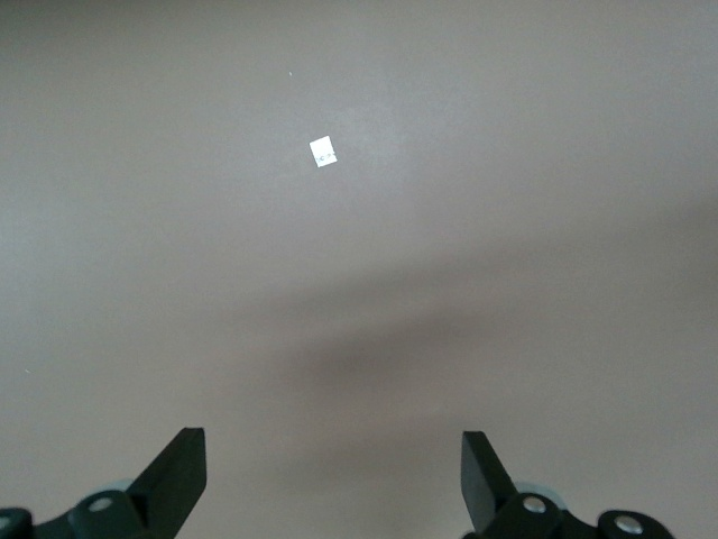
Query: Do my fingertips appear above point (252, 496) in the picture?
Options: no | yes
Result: yes
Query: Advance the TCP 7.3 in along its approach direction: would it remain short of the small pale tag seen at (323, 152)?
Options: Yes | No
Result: Yes
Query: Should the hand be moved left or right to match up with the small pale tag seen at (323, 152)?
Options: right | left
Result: left
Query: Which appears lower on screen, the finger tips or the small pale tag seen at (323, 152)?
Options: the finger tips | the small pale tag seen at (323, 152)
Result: the finger tips
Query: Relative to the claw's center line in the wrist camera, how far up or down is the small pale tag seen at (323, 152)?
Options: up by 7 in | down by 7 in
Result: up by 7 in
